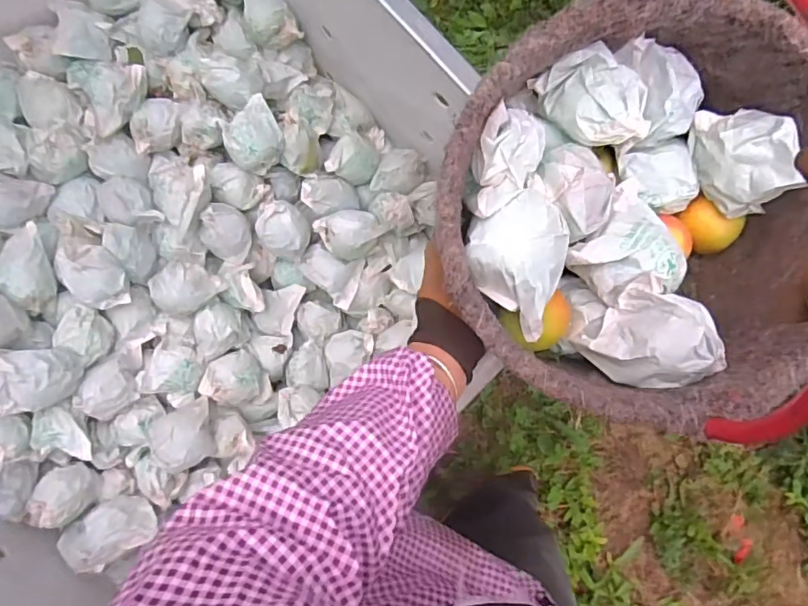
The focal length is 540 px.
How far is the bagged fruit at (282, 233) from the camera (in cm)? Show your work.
Opposite edges: (281, 200), (281, 258)
Physical span ≈ 11.1 cm
Apparent span = 258 - 200 = 58 px
Distance = focal length * physical span / apparent span = 540 * 11.1 / 58 = 103.3 cm
